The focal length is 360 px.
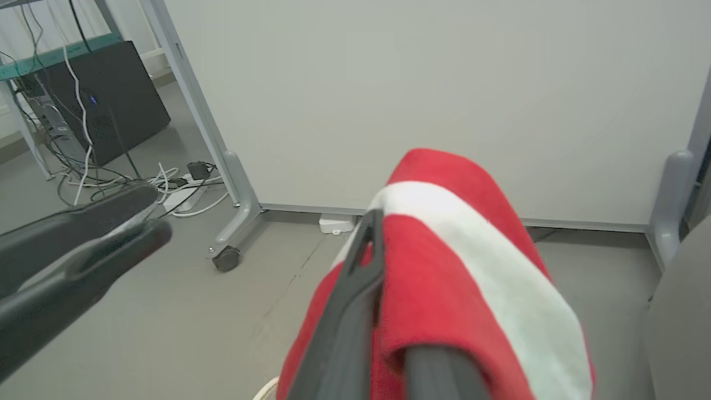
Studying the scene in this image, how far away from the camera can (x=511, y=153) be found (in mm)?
651

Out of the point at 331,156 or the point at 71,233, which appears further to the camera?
the point at 331,156

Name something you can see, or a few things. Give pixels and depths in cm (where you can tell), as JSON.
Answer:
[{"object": "clothing", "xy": [482, 269]}, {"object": "black box", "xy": [106, 100], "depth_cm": 177.2}]

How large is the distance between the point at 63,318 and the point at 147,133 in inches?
87.08

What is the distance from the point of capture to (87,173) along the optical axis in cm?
170.9

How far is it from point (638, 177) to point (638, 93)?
0.158 m

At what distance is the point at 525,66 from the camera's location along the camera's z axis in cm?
55.5

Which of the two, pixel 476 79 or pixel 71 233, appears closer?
pixel 71 233

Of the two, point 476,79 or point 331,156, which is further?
point 331,156

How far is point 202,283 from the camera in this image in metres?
0.907

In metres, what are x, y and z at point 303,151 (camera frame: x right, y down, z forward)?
(-0.118, -0.110, 0.841)

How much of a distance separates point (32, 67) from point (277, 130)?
124.5 cm

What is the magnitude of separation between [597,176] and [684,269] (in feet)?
1.002

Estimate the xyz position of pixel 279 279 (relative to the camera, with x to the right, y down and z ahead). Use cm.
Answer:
(-17.6, 18.4, 85.5)

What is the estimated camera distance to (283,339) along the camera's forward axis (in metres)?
0.709

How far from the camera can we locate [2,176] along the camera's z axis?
6.510 ft

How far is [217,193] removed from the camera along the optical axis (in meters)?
1.285

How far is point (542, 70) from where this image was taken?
549 mm
